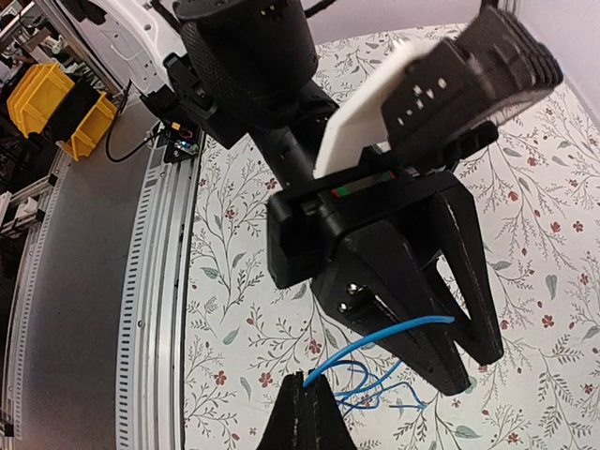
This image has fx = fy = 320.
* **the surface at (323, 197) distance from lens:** 0.12 metres
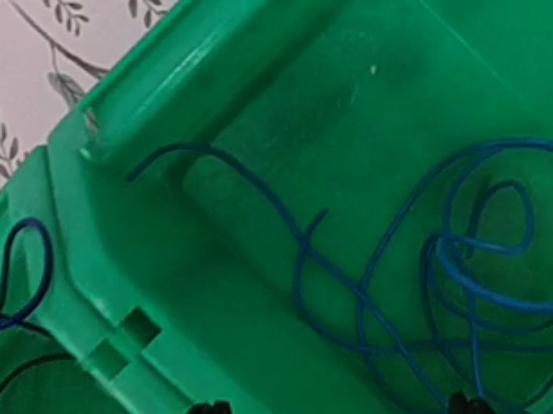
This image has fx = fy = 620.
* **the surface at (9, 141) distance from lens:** 0.20 metres
